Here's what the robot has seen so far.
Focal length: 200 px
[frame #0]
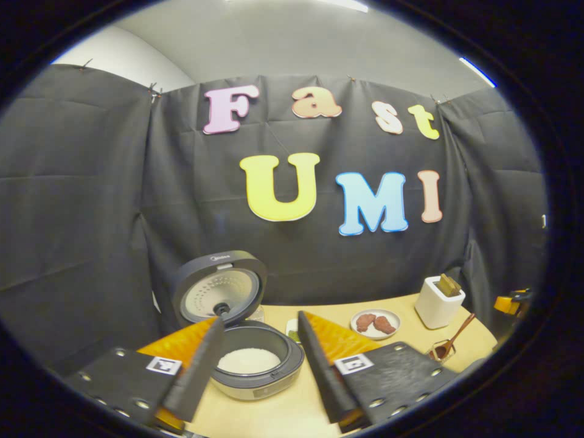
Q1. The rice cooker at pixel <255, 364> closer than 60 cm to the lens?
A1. yep

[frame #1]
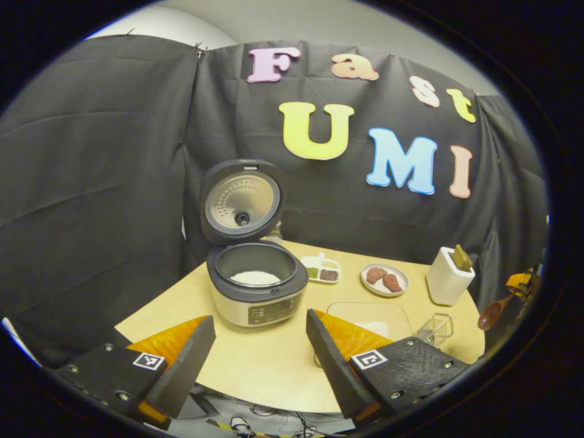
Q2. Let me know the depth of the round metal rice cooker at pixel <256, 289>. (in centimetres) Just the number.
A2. 38.2

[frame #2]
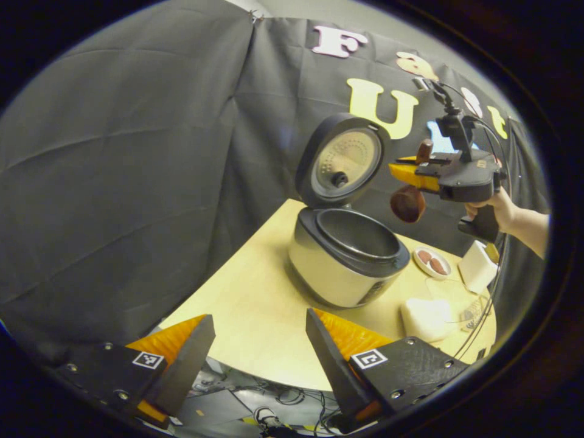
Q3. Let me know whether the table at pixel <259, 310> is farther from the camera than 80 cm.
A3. nope

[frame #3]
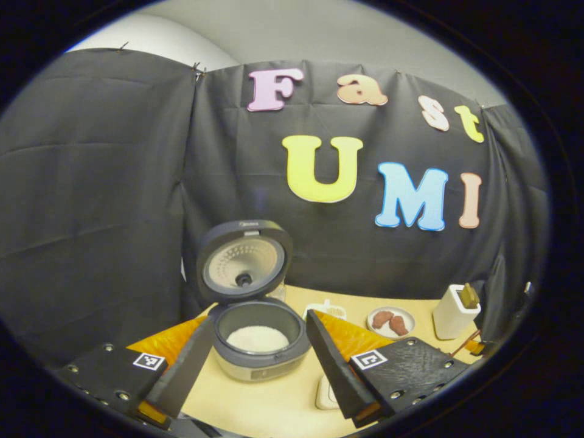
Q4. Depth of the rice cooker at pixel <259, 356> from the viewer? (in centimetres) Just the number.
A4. 29.9

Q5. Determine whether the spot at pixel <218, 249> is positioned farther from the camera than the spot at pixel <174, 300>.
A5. nope

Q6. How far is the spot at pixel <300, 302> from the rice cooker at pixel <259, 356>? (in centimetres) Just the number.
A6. 47.3

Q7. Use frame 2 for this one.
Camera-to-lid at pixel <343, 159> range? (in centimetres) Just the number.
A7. 43.8

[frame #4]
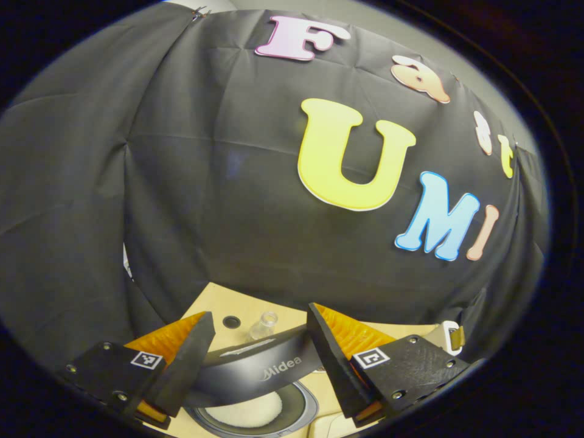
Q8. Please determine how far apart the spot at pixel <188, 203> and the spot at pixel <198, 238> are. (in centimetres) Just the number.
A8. 14.0

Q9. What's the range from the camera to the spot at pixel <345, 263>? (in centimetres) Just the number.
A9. 64.1

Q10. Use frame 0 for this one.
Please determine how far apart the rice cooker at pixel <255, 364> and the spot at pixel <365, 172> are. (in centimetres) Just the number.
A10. 98.6

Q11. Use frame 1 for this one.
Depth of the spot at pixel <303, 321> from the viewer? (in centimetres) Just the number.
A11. 48.2

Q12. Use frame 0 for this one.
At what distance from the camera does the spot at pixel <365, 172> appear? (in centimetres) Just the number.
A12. 89.6

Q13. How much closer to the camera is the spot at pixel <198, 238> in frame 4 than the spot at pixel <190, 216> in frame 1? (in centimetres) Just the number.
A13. 45.0

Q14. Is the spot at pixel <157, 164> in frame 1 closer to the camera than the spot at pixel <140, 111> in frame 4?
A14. nope

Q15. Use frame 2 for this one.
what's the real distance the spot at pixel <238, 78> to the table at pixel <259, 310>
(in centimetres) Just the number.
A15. 111.5

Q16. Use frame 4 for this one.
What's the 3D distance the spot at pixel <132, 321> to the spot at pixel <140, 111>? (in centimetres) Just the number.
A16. 103.3

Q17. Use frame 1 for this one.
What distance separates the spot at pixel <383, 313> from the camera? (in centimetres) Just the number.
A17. 51.9

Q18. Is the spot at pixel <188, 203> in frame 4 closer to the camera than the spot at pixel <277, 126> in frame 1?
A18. yep

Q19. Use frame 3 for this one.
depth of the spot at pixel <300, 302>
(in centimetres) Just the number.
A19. 75.5

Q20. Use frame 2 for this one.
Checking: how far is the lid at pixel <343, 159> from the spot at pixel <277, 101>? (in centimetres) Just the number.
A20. 61.2

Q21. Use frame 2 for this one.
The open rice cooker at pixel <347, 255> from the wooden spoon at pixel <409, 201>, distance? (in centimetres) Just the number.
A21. 20.8

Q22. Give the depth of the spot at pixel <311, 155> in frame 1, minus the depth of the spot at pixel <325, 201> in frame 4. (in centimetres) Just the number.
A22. 32.4

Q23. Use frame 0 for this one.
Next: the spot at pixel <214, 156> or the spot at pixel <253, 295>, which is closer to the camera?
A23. spot at pixel <253, 295>

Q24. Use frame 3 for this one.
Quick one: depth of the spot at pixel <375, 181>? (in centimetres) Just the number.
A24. 81.4

